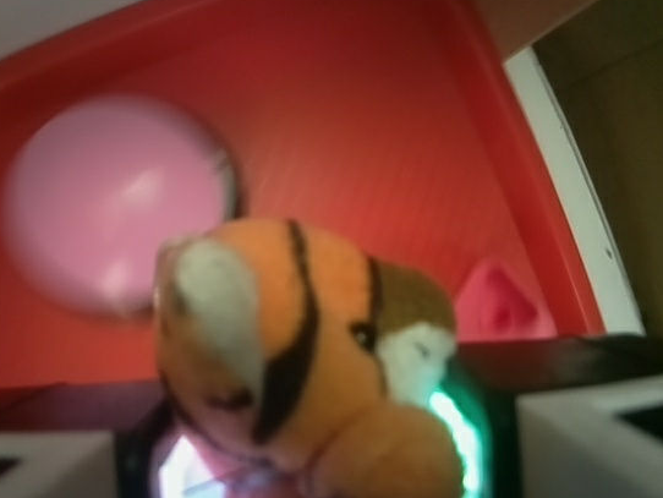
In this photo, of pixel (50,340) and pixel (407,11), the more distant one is pixel (407,11).
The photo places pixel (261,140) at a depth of 187 mm.
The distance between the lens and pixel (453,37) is 198 mm.
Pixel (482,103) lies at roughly 201 mm from the camera.
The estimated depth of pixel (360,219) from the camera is 198 mm.
